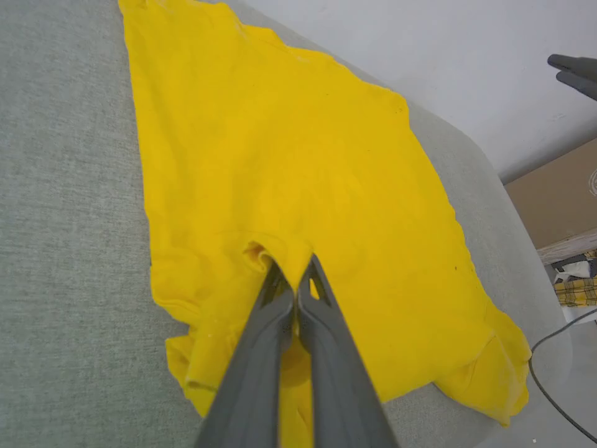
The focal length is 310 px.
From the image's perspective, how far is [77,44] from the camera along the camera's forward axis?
0.18m

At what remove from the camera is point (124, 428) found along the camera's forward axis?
5.33 inches

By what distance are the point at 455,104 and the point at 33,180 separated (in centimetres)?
81.4

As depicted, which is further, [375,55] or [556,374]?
[375,55]

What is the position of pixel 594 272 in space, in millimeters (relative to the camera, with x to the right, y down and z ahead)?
(1014, 169, 995)

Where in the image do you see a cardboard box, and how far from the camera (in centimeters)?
(594, 192), 75.1 centimeters

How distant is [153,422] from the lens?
0.465ft

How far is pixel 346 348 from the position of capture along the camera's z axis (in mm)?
66

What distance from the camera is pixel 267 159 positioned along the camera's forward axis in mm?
219

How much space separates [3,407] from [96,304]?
4.8 centimetres

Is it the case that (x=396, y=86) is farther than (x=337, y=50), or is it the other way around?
(x=396, y=86)

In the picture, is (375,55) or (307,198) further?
(375,55)

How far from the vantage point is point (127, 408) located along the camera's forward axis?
137 millimetres

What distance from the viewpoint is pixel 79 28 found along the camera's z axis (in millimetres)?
191

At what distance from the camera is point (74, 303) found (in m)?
0.14

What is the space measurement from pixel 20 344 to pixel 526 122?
1.05 metres

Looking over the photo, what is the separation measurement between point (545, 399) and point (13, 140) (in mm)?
544

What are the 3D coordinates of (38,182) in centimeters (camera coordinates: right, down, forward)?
(-12.3, -2.0, 14.4)
